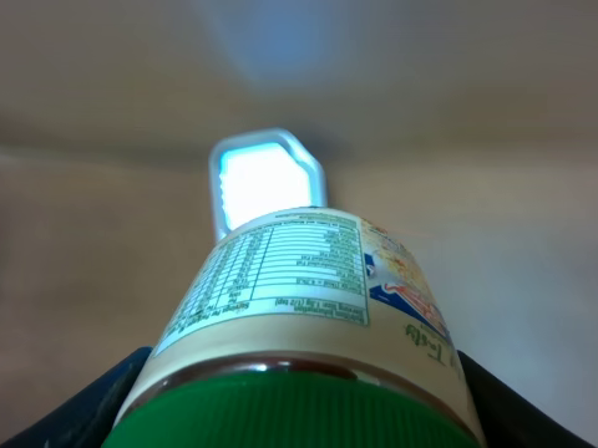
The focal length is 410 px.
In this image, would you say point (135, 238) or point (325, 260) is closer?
point (325, 260)

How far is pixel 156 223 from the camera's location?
0.481 meters

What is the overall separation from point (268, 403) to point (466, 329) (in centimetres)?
31.9

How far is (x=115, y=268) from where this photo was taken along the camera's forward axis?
478 mm

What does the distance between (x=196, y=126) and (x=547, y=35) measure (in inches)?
13.43

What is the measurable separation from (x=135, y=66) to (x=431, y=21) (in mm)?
262

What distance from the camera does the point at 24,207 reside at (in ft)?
1.867

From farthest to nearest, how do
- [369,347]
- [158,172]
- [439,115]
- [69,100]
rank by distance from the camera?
[158,172], [69,100], [439,115], [369,347]

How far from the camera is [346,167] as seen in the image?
0.420 meters

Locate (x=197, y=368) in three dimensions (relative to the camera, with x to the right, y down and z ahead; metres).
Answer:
(-0.016, 0.023, 0.064)

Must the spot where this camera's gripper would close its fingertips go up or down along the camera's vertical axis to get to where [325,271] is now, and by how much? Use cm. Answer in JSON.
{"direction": "up", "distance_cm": 2.5}

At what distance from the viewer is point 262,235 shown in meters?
0.093

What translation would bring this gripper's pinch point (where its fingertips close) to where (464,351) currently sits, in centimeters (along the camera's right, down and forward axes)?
(13.5, 7.0, 23.4)

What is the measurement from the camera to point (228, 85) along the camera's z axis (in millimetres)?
373

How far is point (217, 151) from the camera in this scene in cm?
37.0

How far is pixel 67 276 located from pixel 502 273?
483 mm

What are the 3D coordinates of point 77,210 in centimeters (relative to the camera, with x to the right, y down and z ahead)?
(-29.0, -1.7, 53.1)

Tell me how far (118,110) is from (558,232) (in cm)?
45.5

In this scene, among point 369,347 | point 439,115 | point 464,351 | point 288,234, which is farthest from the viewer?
point 439,115

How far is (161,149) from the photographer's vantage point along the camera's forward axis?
1.699 feet

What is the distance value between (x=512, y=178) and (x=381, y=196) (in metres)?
0.118

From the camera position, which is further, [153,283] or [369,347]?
[153,283]

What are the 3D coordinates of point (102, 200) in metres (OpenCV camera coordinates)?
(-0.252, -0.030, 0.521)

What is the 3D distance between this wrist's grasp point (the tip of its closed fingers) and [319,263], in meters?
0.031

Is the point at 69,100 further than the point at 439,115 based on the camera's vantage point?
Yes

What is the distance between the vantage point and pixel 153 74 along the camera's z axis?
377 mm

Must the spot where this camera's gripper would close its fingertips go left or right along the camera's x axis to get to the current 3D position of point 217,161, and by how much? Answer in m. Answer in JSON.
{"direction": "left", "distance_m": 0.075}
